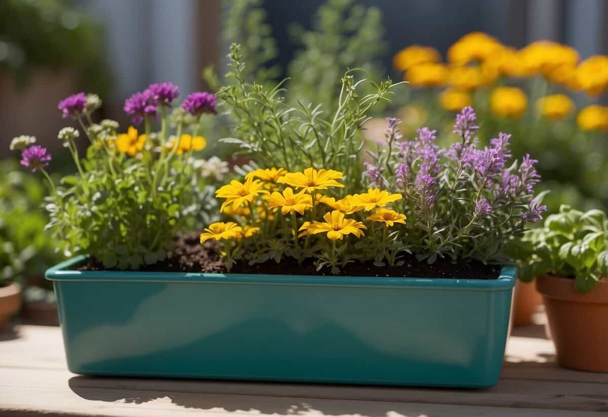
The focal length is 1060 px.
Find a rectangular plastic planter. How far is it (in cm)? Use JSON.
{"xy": [283, 326], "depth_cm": 137.3}
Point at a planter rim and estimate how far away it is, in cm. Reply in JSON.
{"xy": [277, 280], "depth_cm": 134.9}
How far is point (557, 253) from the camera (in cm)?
146.6
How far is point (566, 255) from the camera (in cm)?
143.4
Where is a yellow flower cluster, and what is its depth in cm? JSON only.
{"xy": [301, 204], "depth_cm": 132.3}
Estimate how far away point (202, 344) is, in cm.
139.3
